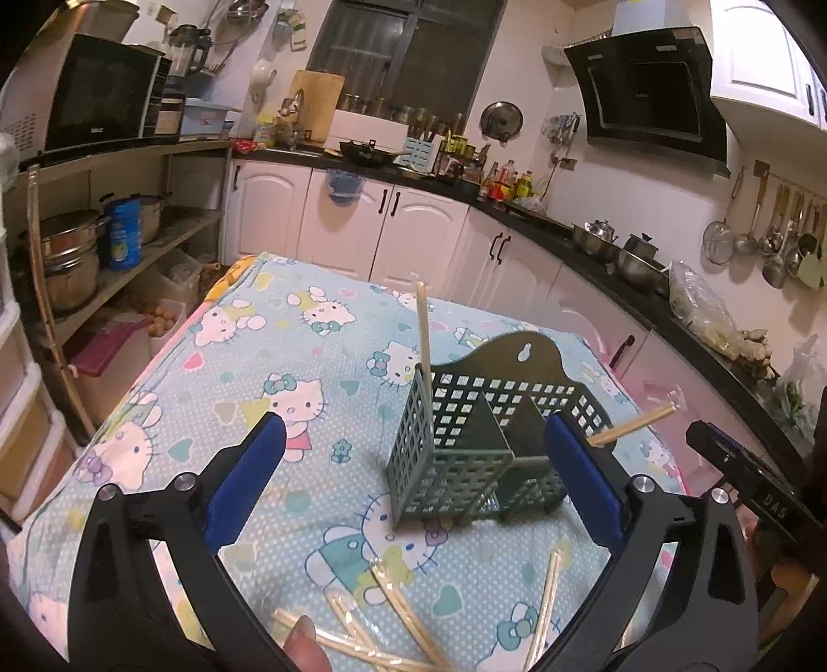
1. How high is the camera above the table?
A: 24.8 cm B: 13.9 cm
A
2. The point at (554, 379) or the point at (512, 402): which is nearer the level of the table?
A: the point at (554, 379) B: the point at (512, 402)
B
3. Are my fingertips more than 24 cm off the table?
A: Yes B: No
B
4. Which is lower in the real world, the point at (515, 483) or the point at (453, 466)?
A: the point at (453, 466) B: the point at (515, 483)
B
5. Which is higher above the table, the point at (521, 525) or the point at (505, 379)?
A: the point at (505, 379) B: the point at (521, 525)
A
